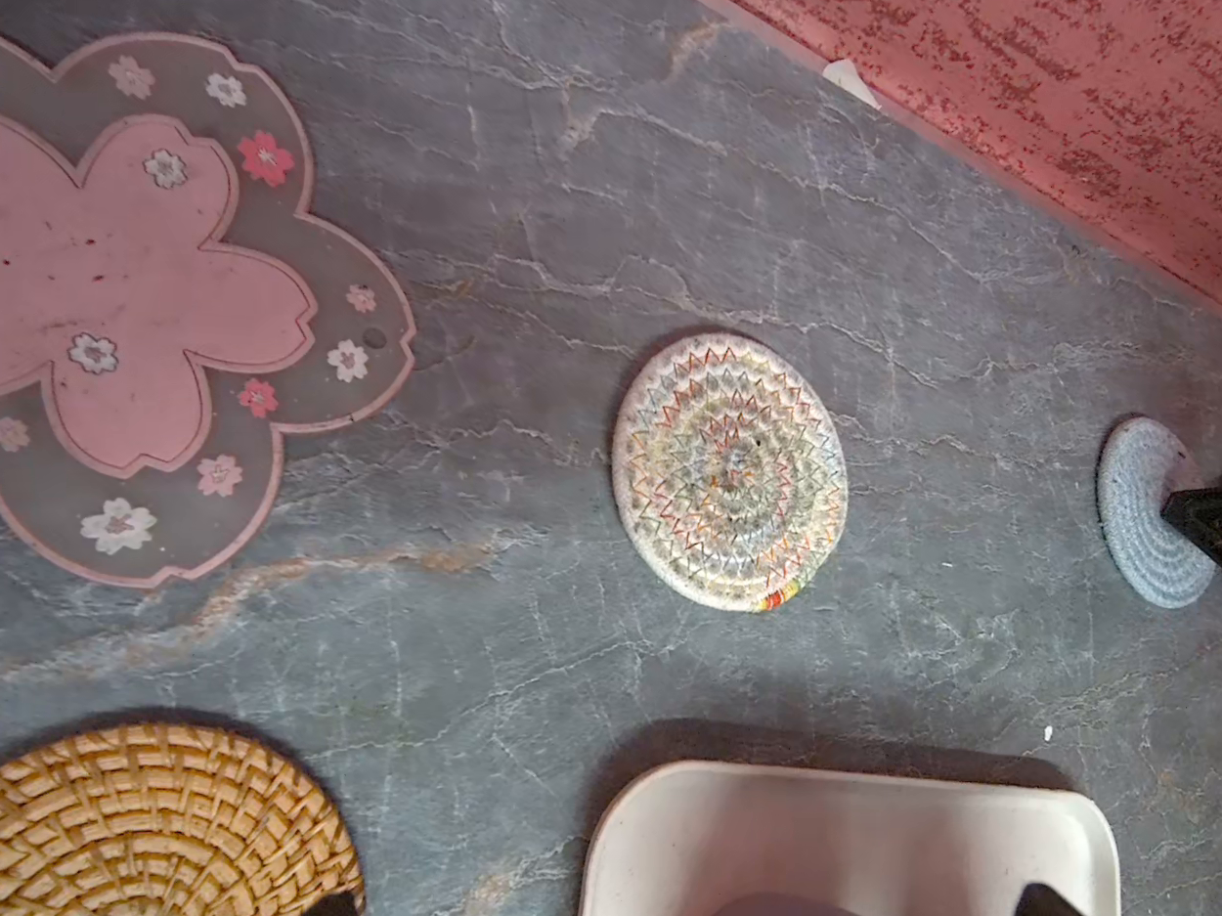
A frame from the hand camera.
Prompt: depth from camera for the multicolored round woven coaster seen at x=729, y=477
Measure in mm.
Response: 262

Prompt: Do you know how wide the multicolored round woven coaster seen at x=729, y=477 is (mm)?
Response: 102

